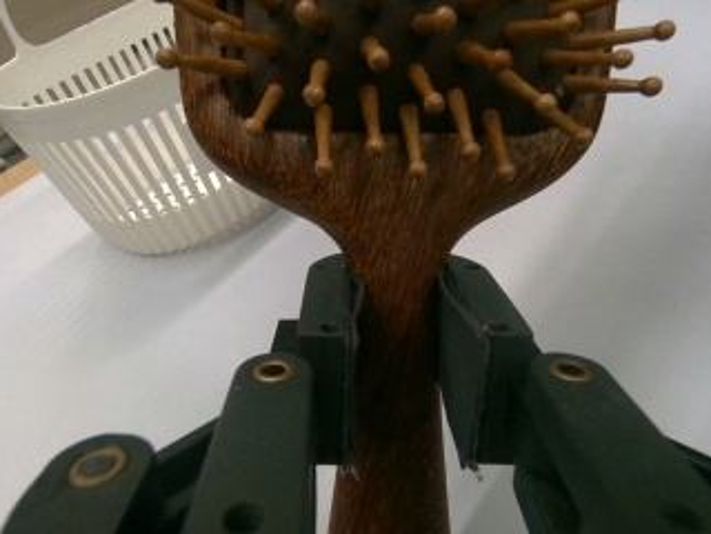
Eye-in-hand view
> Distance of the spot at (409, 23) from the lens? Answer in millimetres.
approximately 74 millimetres
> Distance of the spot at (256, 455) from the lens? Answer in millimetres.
approximately 53 millimetres
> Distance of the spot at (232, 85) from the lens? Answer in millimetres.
approximately 79 millimetres
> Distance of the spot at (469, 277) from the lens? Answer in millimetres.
approximately 86 millimetres
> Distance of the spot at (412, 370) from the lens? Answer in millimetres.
approximately 84 millimetres
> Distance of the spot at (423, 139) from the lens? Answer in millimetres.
approximately 79 millimetres
